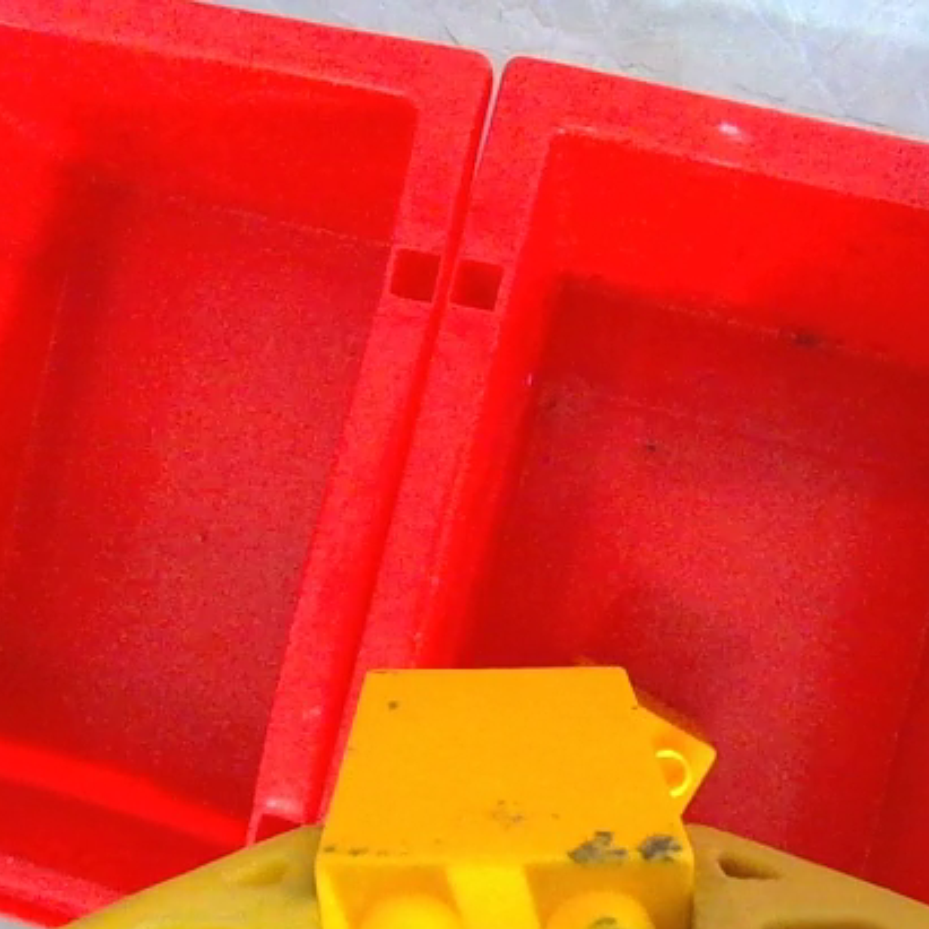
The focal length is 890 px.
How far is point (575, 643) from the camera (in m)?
0.205
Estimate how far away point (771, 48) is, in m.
0.203
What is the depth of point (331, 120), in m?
0.145
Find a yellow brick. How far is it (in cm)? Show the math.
Pixel: (505, 860)
Edges: (317, 877), (690, 877)
Size in the image = 690 - 317 = 373 px
Real size: about 2.8 cm
Distance from the camera = focal length * real size / size in the image = 890 * 2.8 / 373 = 6.7 cm
